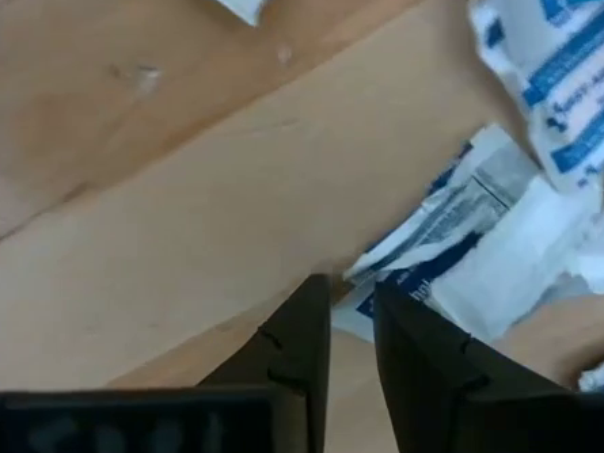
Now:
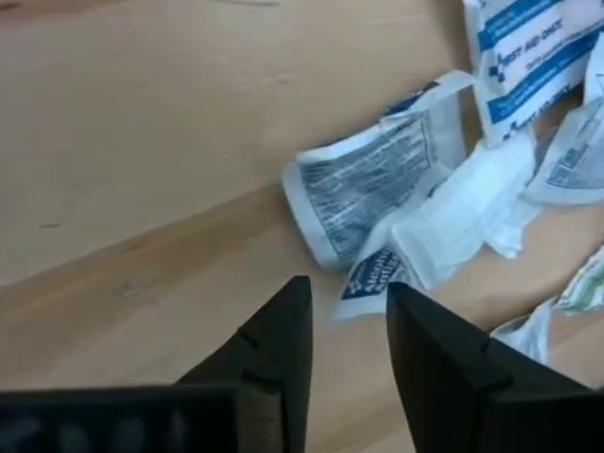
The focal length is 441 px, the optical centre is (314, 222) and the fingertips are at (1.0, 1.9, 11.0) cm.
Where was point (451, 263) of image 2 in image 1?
[506, 317]
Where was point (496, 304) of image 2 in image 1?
out of view
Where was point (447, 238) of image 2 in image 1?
[498, 292]
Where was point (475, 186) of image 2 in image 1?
[528, 234]
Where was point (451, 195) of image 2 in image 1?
[500, 246]
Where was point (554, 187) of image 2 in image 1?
out of view
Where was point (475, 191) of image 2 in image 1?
[529, 240]
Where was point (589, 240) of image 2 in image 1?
out of view
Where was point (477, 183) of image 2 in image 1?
[529, 231]
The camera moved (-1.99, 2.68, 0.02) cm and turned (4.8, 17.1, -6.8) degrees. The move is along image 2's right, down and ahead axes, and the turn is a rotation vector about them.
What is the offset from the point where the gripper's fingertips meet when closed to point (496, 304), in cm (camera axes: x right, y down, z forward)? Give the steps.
Same point in image 1: out of view, so can't triangulate
Depth ≈ 15.9 cm
Right of the camera = (x − centre x) × depth ÷ focal length = (496 − 314) × 15.9 ÷ 441 = 6.6 cm
Down from the camera = (y − centre y) × depth ÷ focal length = (304 − 222) × 15.9 ÷ 441 = 3.0 cm
From the fingertips = (right, down, depth) − fingertips = (6.6, 3.0, 15.9) − (1.0, 1.9, 11.0) = (5.6, 1.1, 4.9) cm
Is that point where the fingertips would close? no
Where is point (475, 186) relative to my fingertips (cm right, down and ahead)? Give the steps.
Same point in image 1: (528, 234)
Lens distortion: small
Corrected for the turn = (528, 234) rotated by (-4.8, -17.1, 6.8) degrees = (379, 284)
Parallax in y = 284 − 186 = 98 px
Pixels from centre = 284 − 222 = 62 px
Depth = (focal length × move down − pixels from centre × move ahead) ÷ parallax = (441 × 2.68 − 62 × 0.02) ÷ 98 = (1181.88 − 1.24) ÷ 98 = 1180.64 ÷ 98 = 12.0 cm
Right of the camera = (x − centre x) × depth ÷ focal length = (475 − 314) × 12.0 ÷ 441 = 4.4 cm
Down from the camera = (y − centre y) × depth ÷ focal length = (186 − 222) × 12.0 ÷ 441 = -1.0 cm
From the fingertips = (right, down, depth) − fingertips = (4.4, -1.0, 12.0) − (1.0, 1.9, 11.0) = (3.4, -2.9, 1.0) cm
Is that point where the fingertips would close? no
